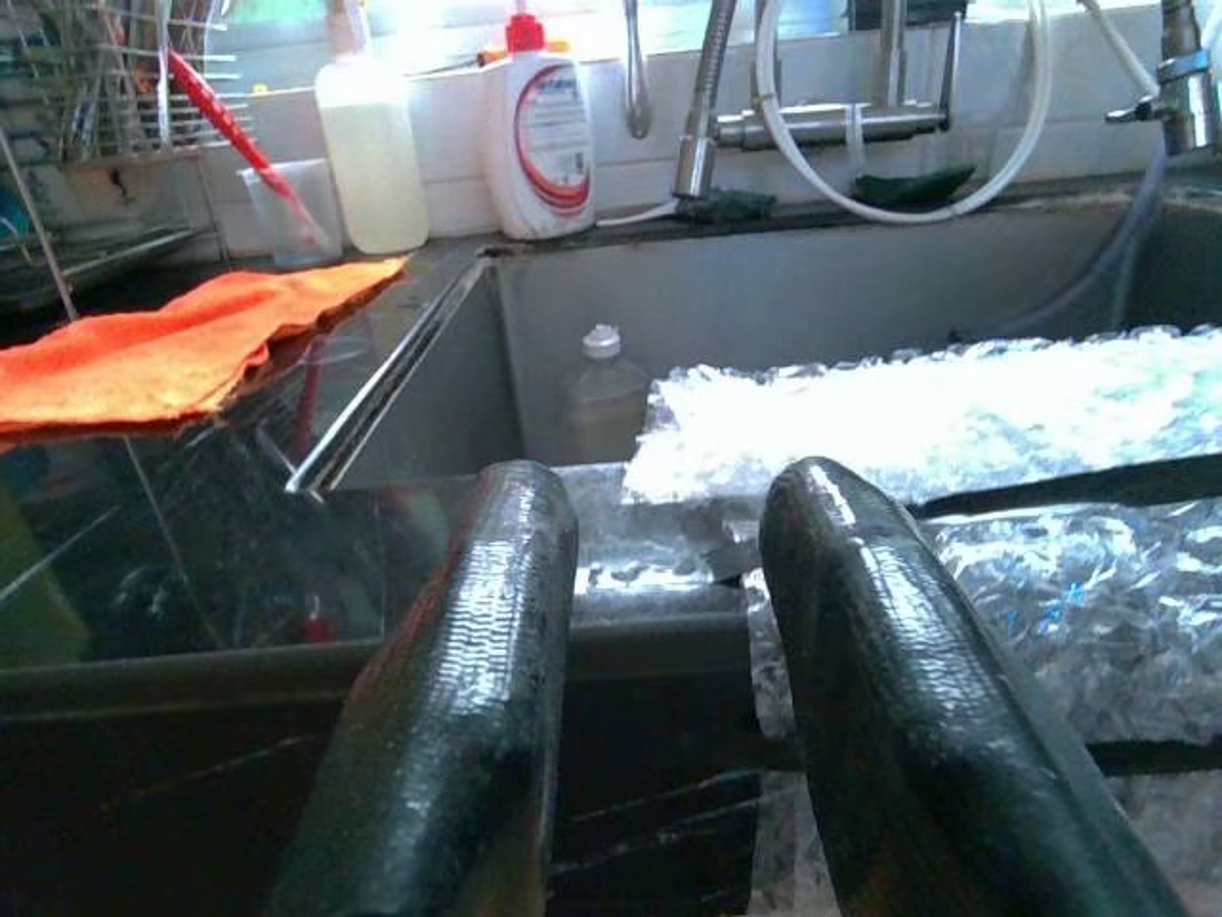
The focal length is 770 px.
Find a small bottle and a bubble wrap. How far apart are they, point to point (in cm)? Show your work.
Small bottle: pixel (537, 142), depth ~ 57.6 cm
Bubble wrap: pixel (999, 411), depth ~ 18.7 cm
Offset across the image ~ 27.5 cm
Depth offset = 57.6 - 18.7 = 38.9 cm
Distance = sqrt(offset across the image**2 + depth offset**2) = sqrt(27.5**2 + 38.9**2) = 47.6 cm
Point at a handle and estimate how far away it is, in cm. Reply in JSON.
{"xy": [638, 85], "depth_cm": 61.4}
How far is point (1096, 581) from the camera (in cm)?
14.7
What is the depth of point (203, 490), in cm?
25.0
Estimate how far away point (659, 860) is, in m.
0.19
